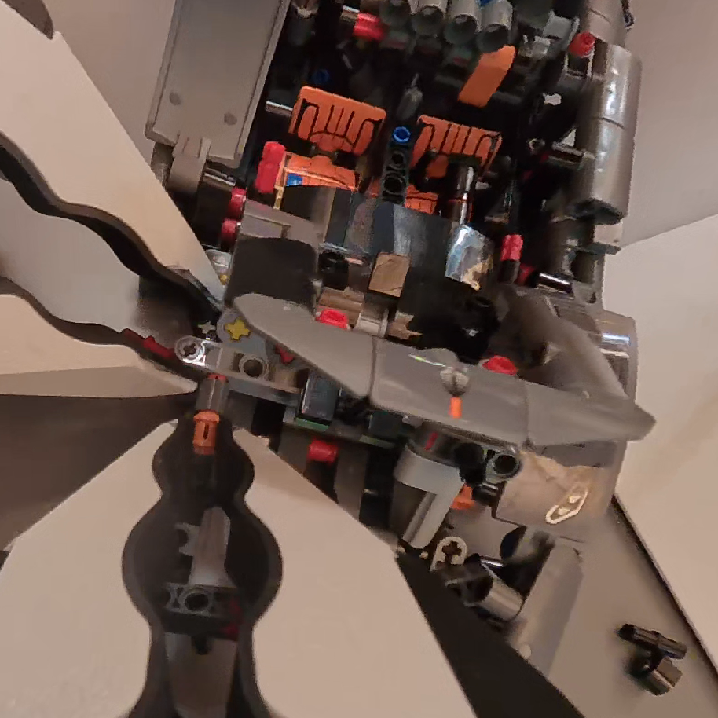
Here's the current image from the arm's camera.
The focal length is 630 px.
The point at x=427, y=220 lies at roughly 168 mm from the camera.
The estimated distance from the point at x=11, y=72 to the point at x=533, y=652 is 154 mm.
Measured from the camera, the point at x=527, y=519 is 136 mm away.
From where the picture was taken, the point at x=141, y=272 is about 139 mm away.
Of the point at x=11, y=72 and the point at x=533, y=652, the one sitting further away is the point at x=533, y=652.
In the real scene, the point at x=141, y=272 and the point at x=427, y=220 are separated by 69 mm, point to point.
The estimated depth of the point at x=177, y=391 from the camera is 147 mm.
